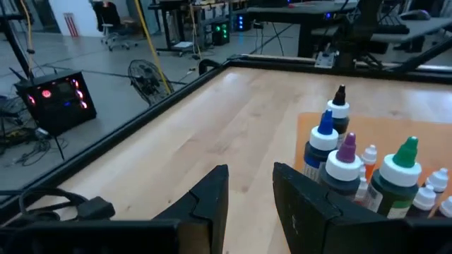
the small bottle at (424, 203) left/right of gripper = Right.
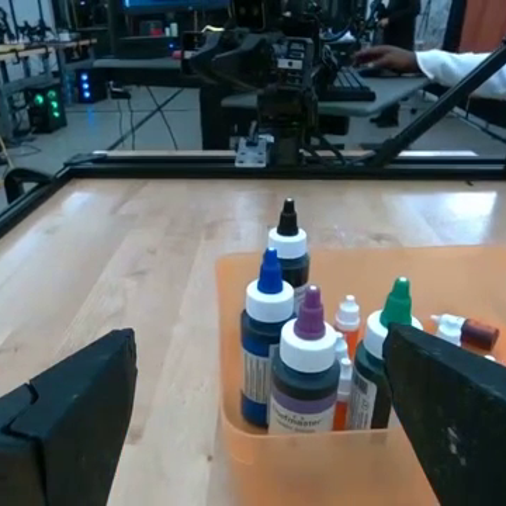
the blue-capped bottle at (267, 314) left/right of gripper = Right.
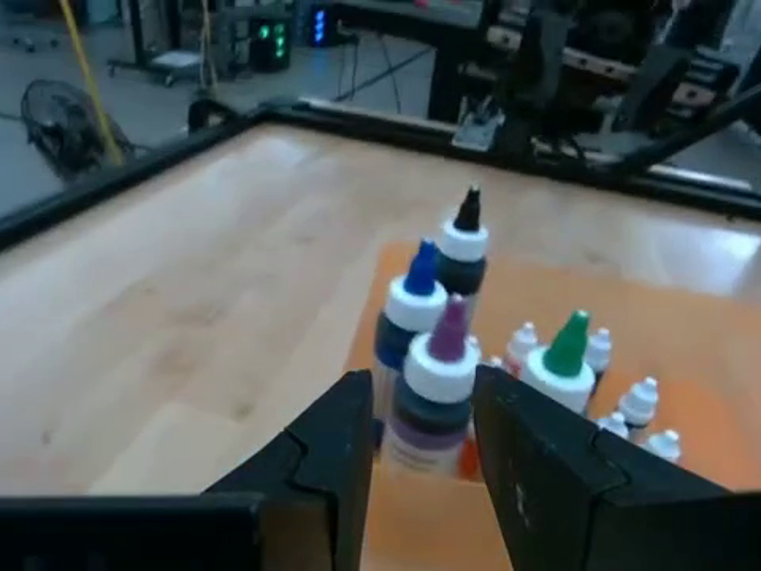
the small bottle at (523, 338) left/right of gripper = Right.
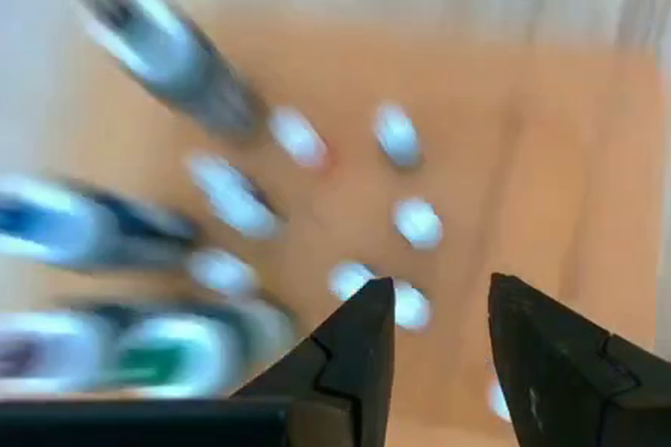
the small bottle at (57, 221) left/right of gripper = Left.
